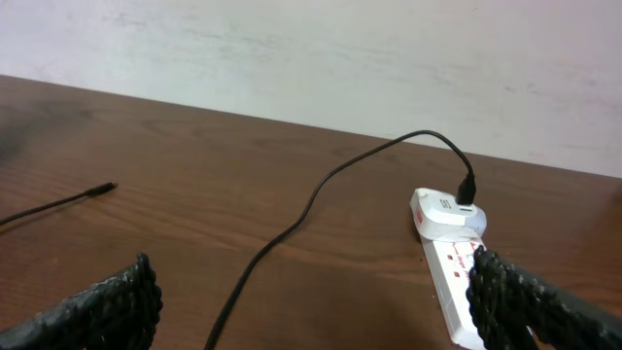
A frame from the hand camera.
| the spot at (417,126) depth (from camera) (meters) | 0.601 |
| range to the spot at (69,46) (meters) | 0.588 |
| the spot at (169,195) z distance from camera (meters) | 0.382 |
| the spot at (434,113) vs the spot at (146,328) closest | spot at (146,328) |
